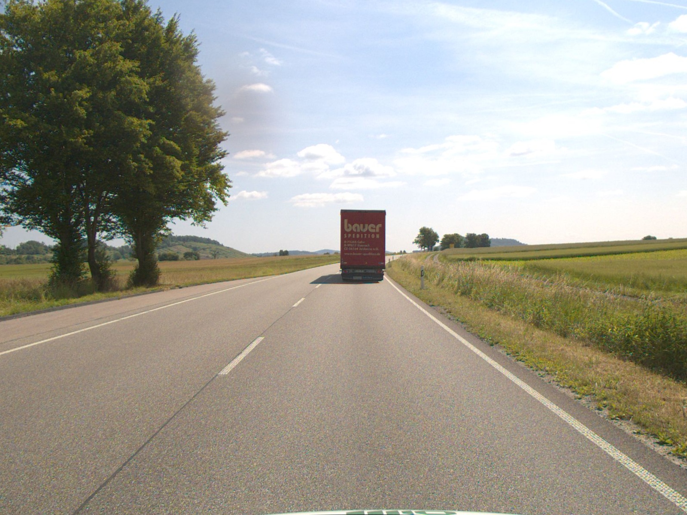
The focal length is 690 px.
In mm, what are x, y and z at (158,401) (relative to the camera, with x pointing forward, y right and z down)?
(7333, -1939, 1443)

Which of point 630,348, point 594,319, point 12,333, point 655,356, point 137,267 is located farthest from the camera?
point 137,267

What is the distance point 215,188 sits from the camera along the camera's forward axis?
132ft

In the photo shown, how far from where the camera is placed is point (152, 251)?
121 feet

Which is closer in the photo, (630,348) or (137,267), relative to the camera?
(630,348)

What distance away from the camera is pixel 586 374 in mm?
8668

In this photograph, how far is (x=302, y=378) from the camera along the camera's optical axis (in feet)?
28.5

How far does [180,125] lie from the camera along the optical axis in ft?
102

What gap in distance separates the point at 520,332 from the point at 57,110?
871 inches

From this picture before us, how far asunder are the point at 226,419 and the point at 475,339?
7356mm

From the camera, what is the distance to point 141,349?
11.5 metres

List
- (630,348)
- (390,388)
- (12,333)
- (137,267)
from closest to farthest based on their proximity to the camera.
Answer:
1. (390,388)
2. (630,348)
3. (12,333)
4. (137,267)

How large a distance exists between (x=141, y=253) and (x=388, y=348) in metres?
27.4

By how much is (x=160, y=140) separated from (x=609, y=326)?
22.5 meters

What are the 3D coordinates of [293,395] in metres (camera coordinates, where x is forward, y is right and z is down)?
(7.58, -0.55, 1.44)

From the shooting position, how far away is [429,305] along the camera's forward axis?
71.3 ft

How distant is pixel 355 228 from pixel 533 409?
1241 inches

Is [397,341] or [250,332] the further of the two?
[250,332]

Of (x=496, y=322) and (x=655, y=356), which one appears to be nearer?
(x=655, y=356)

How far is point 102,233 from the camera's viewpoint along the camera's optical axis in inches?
1514

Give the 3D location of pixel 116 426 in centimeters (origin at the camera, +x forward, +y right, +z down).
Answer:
(628, -203, 145)

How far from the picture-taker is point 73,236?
1202 inches

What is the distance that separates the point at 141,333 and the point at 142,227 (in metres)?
23.3
